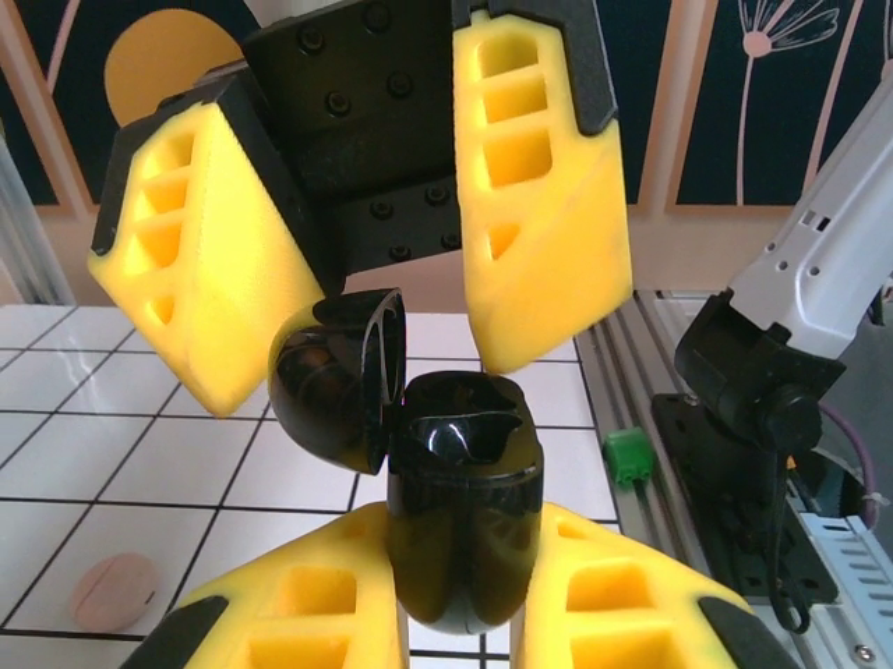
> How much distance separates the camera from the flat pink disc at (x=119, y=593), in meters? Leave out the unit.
0.345
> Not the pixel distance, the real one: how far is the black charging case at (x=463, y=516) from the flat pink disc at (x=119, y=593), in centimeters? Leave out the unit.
37.7
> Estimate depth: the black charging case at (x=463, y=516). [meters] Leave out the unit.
0.064
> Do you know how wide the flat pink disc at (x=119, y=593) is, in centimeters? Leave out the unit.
4.8
